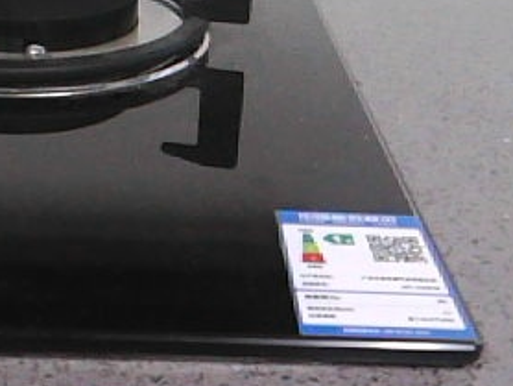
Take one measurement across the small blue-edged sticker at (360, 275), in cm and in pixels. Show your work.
Real span ≈ 4.6 cm
Edge pixels: (287, 272), (451, 279)
Span in pixels = sqrt((451 - 287)^2 + (279 - 272)^2) = 164 px
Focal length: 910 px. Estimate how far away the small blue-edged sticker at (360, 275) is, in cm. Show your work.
Depth = focal length * real span / span in pixels = 910 * 4.6 / 164 = 25.5 cm
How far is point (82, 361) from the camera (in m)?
0.224
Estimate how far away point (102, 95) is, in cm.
36.0
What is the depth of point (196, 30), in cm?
40.2
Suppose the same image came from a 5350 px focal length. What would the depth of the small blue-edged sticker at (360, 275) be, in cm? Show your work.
Depth = focal length * real span / span in pixels = 5350 * 4.6 / 164 = 150.1 cm
